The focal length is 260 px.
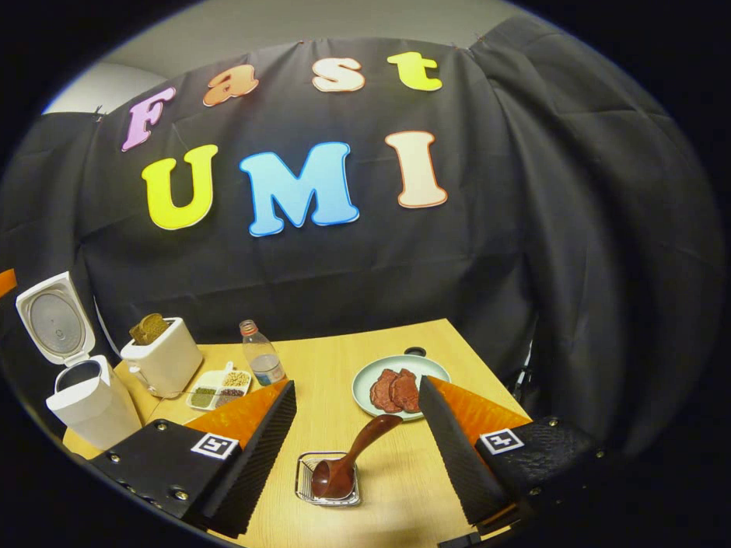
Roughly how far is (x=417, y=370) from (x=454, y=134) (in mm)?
832

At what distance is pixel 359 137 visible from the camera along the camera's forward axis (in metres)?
0.70

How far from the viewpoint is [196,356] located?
56.4cm

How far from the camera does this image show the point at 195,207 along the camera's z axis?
0.66 meters

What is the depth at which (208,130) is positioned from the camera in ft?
1.98

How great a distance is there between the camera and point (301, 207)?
0.72m

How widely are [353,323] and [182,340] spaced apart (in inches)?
21.03

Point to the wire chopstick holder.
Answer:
(305, 491)

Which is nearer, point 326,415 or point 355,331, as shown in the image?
point 326,415

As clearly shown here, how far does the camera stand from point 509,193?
0.74m

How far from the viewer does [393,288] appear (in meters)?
0.80

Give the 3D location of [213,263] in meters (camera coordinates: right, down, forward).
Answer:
(-0.494, -0.038, 0.715)

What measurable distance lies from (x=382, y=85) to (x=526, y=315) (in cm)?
109.3

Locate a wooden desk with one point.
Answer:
[352,358]

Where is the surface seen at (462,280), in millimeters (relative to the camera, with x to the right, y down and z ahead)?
(324, 23, 799)

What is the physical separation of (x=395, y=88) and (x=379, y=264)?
740 millimetres

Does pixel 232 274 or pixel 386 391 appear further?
pixel 232 274

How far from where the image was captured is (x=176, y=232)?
2.186ft
